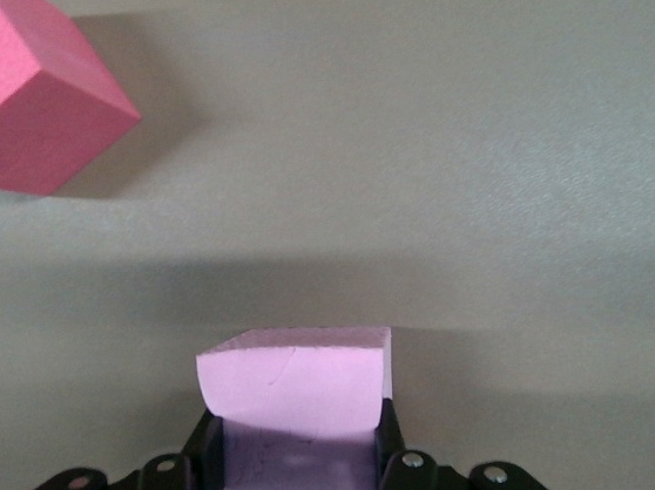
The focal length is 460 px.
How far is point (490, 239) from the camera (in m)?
0.185
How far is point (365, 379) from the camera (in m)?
0.133
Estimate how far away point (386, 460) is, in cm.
12.1
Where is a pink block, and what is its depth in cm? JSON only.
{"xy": [40, 107], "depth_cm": 16.2}
